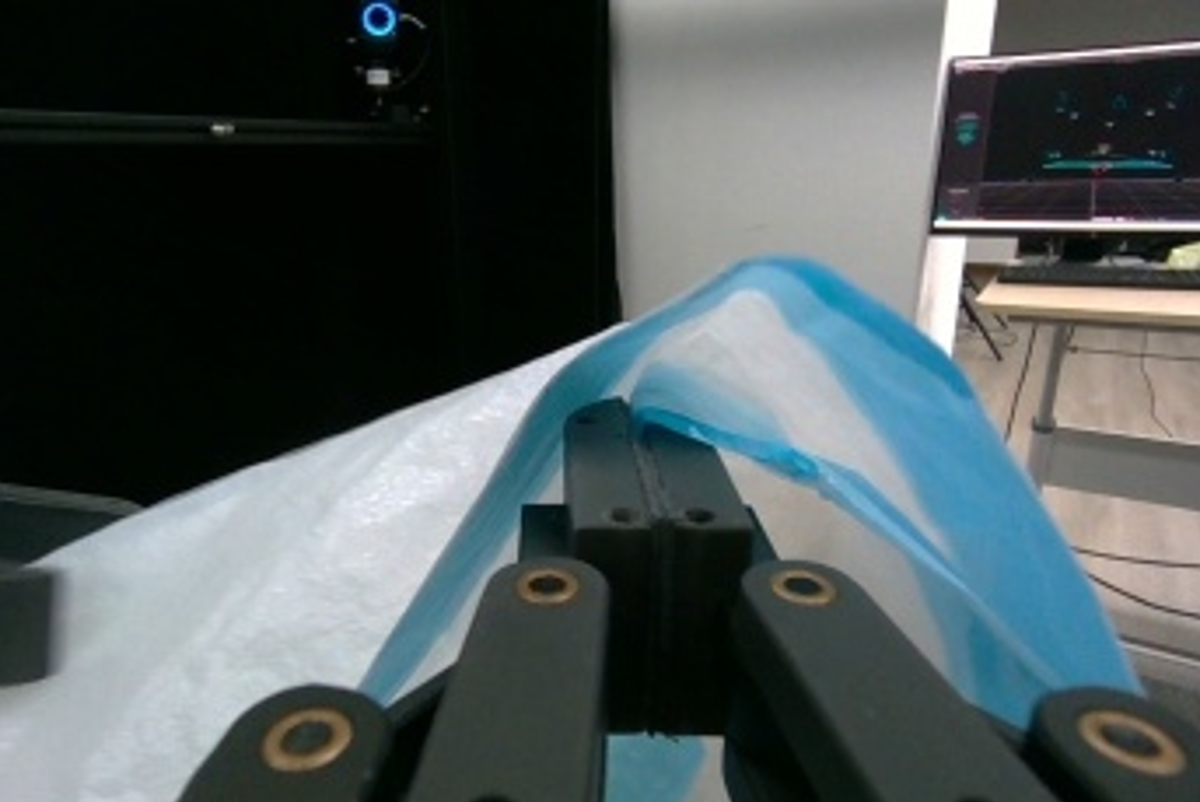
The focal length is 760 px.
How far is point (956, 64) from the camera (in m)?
1.539
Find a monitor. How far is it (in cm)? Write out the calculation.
Location: (1114, 134)
Edges: (1117, 50), (1117, 229)
Span in pixels = 229 - 50 = 179 px
True span ≈ 32.9 cm
Distance from the camera = focal length * true span / span in pixels = 760 * 32.9 / 179 = 139.7 cm
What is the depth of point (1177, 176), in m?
1.424
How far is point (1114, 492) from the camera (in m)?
1.616
